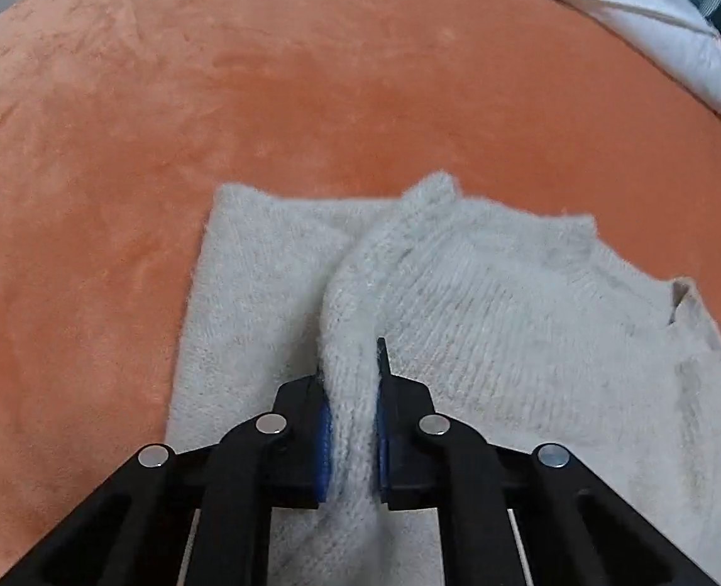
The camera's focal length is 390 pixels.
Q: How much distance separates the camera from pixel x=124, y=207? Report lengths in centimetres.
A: Approximately 15.7cm.
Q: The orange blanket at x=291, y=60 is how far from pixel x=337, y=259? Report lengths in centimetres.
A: Straight line: 16.2cm.
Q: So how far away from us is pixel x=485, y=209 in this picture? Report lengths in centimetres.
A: 20.9cm.
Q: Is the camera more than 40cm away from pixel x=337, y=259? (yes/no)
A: no
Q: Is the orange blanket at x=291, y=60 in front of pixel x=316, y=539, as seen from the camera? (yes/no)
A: no
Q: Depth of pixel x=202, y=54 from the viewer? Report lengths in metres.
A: I'd say 0.209m.
